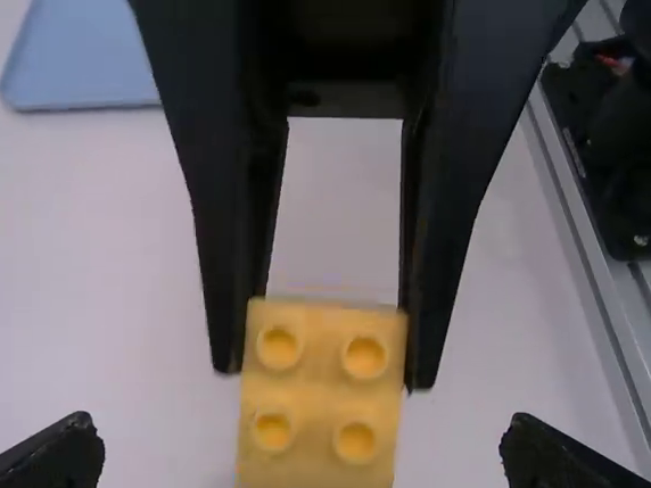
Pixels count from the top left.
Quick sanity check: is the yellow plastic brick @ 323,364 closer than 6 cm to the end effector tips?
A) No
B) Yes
B
